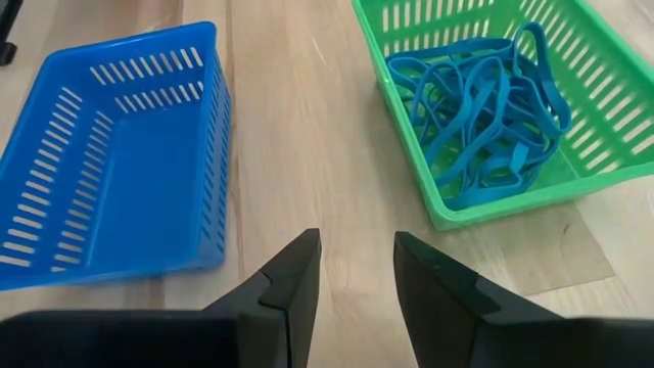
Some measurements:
the blue basket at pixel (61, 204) forward distance from tips along the tool axis (inches): 3.2
the blue basket left-right relation to gripper: left
